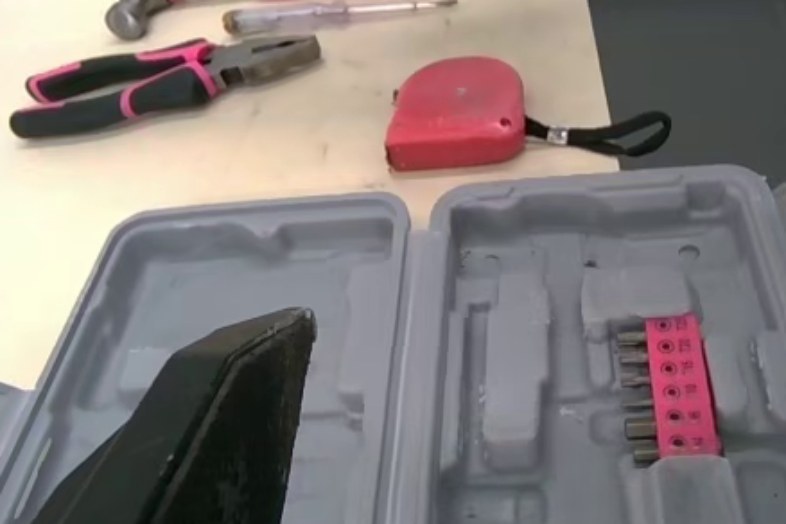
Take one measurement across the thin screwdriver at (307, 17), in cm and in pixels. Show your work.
Actual size ~ 12.2 cm
Edges: (225, 24), (452, 6)
Size in pixels = sqrt((452 - 225)**2 + (24 - 6)**2) = 228 px
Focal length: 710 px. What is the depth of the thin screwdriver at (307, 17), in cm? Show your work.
Distance from the camera = focal length * actual size / size in pixels = 710 * 12.2 / 228 = 38.0 cm
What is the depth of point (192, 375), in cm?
7.1
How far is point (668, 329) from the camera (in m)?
0.214
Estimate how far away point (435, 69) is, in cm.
31.4
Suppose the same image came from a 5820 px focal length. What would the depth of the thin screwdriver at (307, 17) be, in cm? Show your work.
Distance from the camera = focal length * actual size / size in pixels = 5820 * 12.2 / 228 = 311.4 cm
